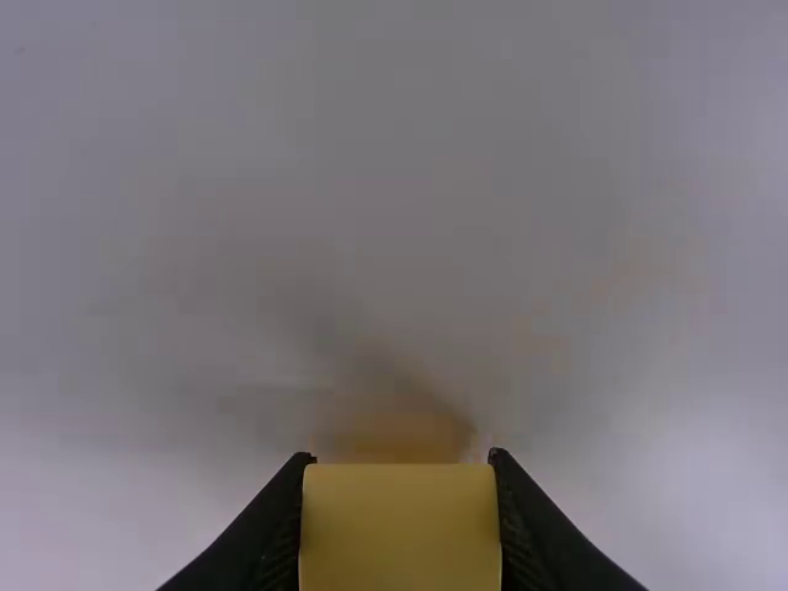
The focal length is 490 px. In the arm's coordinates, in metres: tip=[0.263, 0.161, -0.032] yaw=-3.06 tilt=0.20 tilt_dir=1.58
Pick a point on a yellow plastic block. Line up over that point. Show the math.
Yellow plastic block: at (399, 531)
Spot straight below the gripper: (399, 478)
Error right in the image ~ 0.001 m
Error up in the image ~ 0.007 m, ignoring height (the point only appears below the landing spot because of the viewpoint)
Image right, in the arm's axes = (cos(yaw), sin(yaw)) = (cos(-3.06), sin(-3.06)) = (-0.997, -0.082)
Image up, in the arm's axes = (-sin(yaw), cos(yaw)) = (0.082, -0.997)
Move = error right * image right + error up * image up = 0.001 * (-0.997, -0.082) + 0.007 * (0.082, -0.997) = (0.000, -0.007) m
Target = tip + move = (0.263, 0.161) + (0.000, -0.007) = (0.263, 0.154) m
Distance to move = sqrt(0.000**2 + (-0.007)**2) = 0.007 m
Lined up before the move (within 0.02 m)? 0.007 < 0.02, so yes
